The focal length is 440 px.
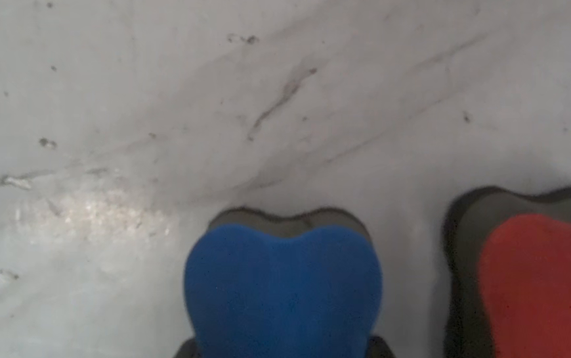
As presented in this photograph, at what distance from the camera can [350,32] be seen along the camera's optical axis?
8.8 cm

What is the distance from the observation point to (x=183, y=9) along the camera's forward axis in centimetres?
8.7

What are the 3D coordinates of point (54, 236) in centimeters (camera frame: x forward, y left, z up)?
(10.2, 5.2, -1.1)

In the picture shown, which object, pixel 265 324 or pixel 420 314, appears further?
pixel 420 314

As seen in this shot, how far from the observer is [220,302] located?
0.08m

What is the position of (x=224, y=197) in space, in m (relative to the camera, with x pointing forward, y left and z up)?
(0.099, 0.014, -0.003)

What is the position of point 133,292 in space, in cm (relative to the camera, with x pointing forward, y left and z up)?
(10.6, 3.5, -2.3)

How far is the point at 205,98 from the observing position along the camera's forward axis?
92 mm

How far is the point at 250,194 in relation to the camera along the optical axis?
99 mm

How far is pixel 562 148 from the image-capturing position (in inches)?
3.73

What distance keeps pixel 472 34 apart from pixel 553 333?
54 millimetres

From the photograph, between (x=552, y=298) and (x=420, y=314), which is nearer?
(x=552, y=298)

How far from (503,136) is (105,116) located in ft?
0.28

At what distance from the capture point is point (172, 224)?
0.10 m

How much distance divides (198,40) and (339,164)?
3.9cm

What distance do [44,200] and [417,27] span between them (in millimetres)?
88

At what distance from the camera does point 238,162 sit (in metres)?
0.10

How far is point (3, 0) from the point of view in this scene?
0.285 ft

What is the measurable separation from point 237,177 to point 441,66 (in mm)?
49
